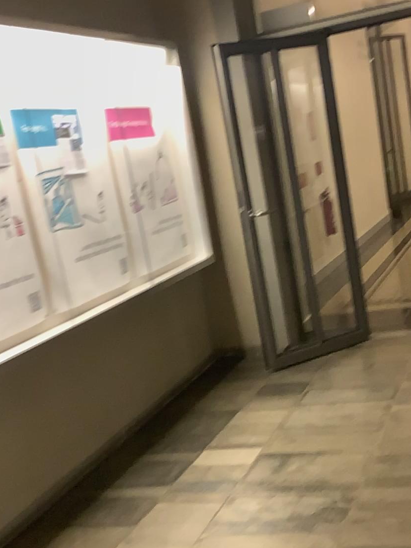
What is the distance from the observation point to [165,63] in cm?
499

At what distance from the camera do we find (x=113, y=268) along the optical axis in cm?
433

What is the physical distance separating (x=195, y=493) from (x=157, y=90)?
253 centimetres

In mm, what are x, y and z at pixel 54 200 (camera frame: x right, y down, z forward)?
(-728, -351, 3882)

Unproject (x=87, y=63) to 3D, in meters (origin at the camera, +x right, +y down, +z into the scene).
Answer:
(-0.61, -1.10, 4.22)

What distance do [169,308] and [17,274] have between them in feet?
4.53

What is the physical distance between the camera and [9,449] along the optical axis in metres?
3.49

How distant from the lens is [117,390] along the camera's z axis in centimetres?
435

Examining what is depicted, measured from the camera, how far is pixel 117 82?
14.7 ft

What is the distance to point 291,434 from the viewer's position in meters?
3.99

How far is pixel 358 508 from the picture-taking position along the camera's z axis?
309 centimetres

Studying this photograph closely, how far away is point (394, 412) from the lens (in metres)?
4.01

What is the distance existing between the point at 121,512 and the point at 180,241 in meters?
1.96

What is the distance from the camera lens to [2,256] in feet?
11.4

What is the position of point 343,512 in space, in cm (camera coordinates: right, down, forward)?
(55, 94, 308)
